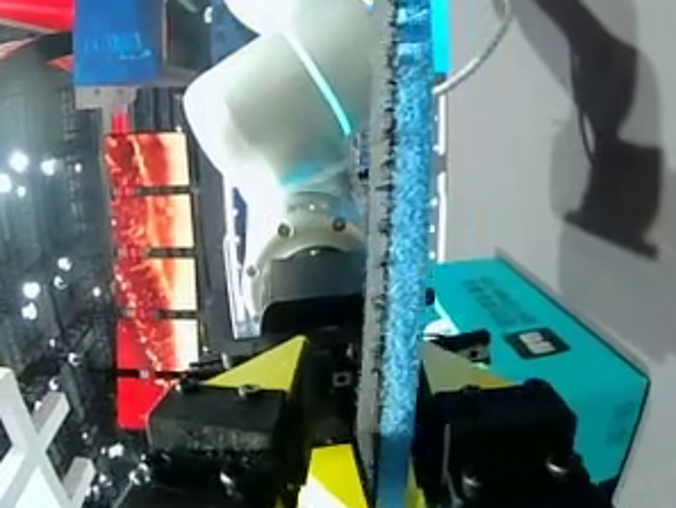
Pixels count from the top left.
What's the z-distance of the spot at pixel (460, 30) from the camera? -> ~0.77 meters
What depth would a depth sensor at the camera report for the spot at pixel (638, 124)? -> ~0.35 meters
how much further back is the spot at pixel (5, 336) compared to the spot at pixel (96, 21) -> ~2.17 meters
depth check: the spot at pixel (105, 137) beyond the spot at pixel (631, 402)? (yes/no) -> yes
Compute the depth of the spot at pixel (89, 447) in camera coordinates. -> ~5.49 meters
how far between the spot at pixel (96, 21) and the spot at pixel (105, 137) -> ~3.46 meters
